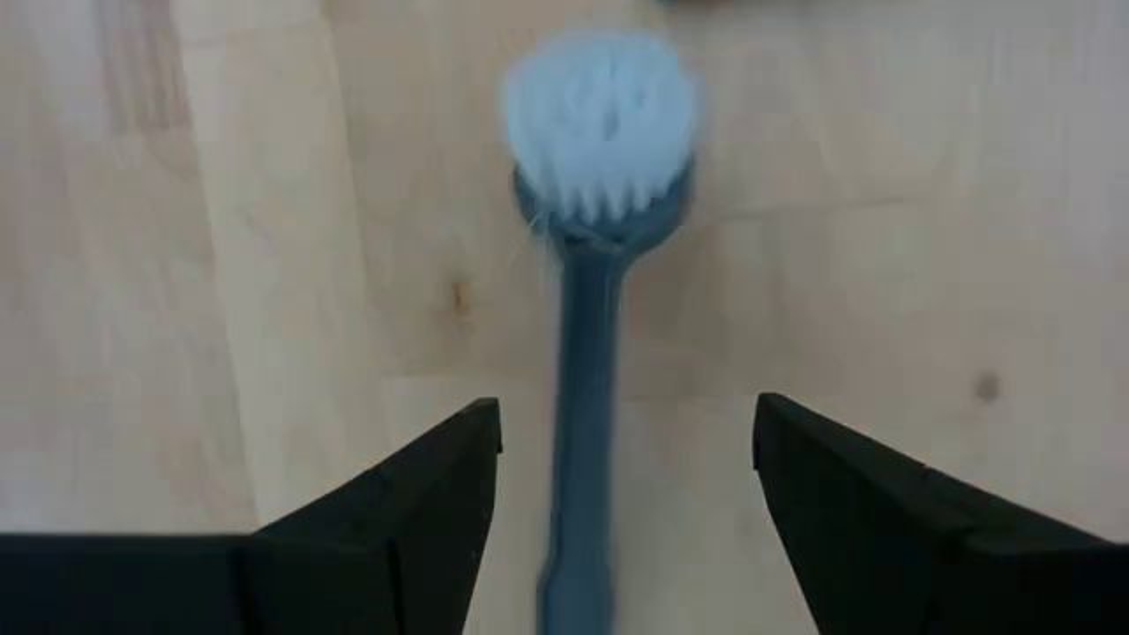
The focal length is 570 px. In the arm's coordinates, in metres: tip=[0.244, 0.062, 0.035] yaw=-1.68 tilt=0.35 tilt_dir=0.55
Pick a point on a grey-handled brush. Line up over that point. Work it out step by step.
Grey-handled brush: pixel (586, 302)
Spot straight below the gripper: (641, 378)
Offset right in the image ≈ -0.013 m
Offset up in the image ≈ 0.020 m
Image right, in the arm's axes = (cos(yaw), sin(yaw)) = (cos(-1.68), sin(-1.68)) = (-0.109, -0.994)
Image up, in the arm's axes = (-sin(yaw), cos(yaw)) = (0.994, -0.109)
Move = offset right × image right + offset up × image up = -0.013 × (-0.109, -0.994) + 0.020 × (0.994, -0.109) = (0.021, 0.011) m
Goal = tip + move = (0.244, 0.062) + (0.021, 0.011) = (0.265, 0.073) m
Distance to move = √(0.021² + 0.011²) = 0.024 m
Lined up before the move (within 0.02 m)? 0.024 ≥ 0.02, so no
